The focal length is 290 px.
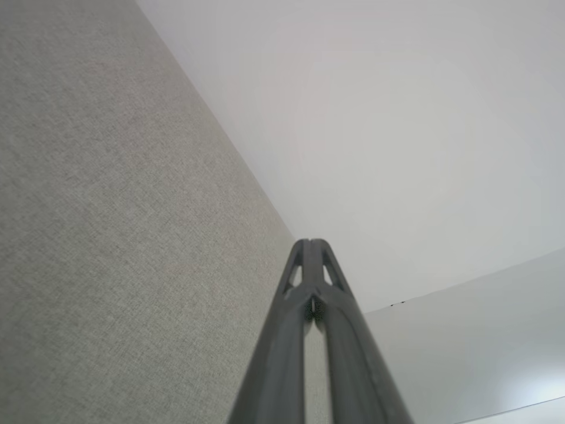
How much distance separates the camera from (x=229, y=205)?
35.7cm

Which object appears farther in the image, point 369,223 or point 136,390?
point 369,223

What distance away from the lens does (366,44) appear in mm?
512

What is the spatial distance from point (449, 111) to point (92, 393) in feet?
2.155

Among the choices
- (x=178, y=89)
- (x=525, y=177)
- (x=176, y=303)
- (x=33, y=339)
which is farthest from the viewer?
(x=525, y=177)

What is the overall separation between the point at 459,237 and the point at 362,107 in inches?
17.13

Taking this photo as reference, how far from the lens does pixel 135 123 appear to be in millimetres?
274

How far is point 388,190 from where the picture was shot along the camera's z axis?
0.670 meters

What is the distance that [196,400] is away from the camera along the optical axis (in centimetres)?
22.1

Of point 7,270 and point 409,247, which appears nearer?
point 7,270

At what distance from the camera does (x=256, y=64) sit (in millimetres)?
565

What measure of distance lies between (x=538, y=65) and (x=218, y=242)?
0.633 meters

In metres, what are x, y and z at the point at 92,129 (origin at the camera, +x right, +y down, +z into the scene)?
(-0.144, -0.063, 0.232)

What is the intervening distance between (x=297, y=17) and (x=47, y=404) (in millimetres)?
595

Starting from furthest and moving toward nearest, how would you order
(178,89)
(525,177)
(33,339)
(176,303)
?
1. (525,177)
2. (178,89)
3. (176,303)
4. (33,339)

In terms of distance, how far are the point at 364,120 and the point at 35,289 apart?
22.43 inches

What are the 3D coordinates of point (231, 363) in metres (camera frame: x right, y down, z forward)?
(-0.044, 0.130, 0.259)

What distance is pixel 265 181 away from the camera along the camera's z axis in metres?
0.695

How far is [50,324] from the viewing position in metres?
0.164

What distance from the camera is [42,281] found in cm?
16.8

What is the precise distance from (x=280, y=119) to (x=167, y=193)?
1.308 feet

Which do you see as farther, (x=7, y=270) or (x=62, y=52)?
(x=62, y=52)

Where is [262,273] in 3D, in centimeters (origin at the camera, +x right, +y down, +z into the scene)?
(-2.4, 7.3, 35.7)
